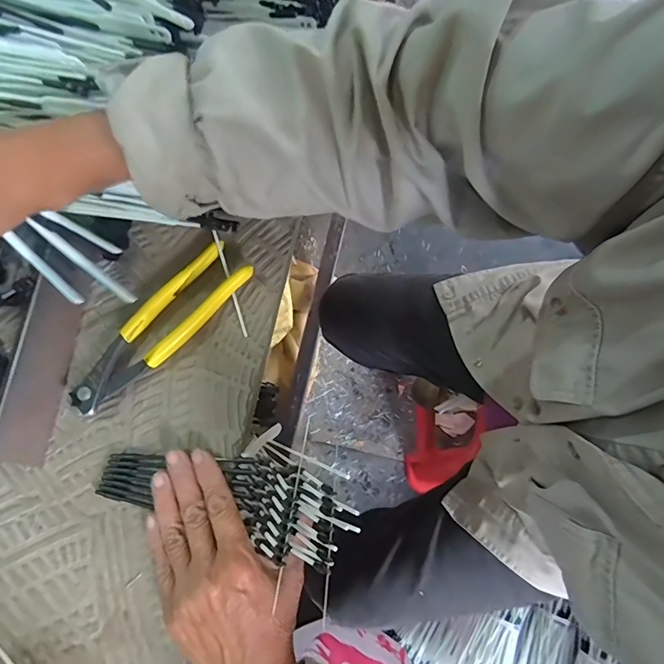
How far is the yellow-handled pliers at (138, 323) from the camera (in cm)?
34.3
